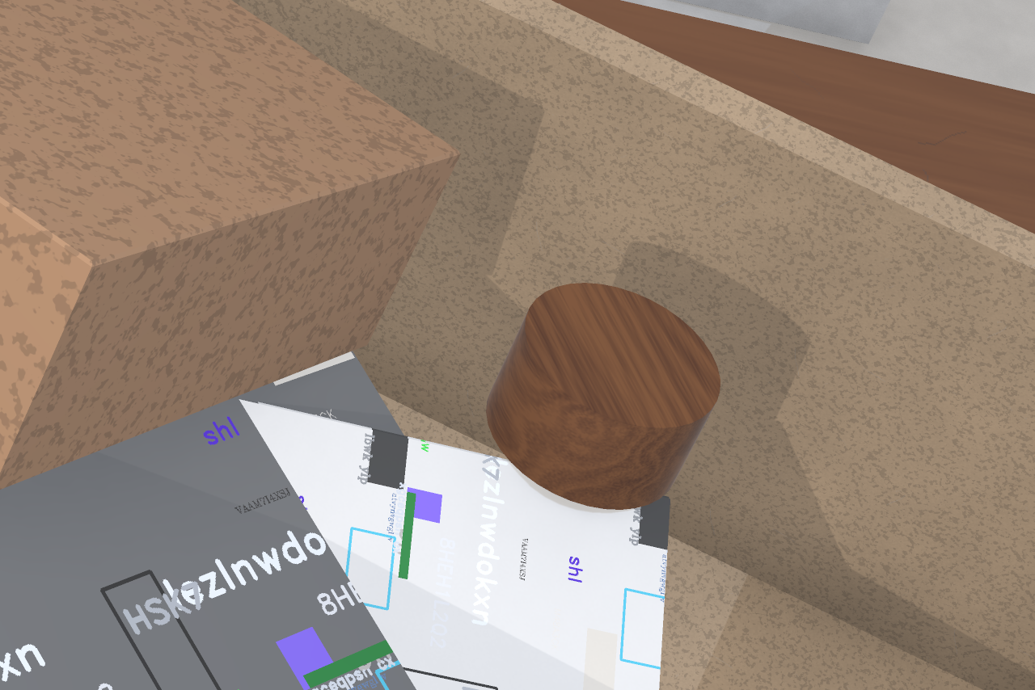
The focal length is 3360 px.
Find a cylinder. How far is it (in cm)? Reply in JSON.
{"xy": [602, 396], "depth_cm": 83.9}
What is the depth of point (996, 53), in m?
2.225
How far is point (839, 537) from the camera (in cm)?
97.4
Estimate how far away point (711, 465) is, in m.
0.973
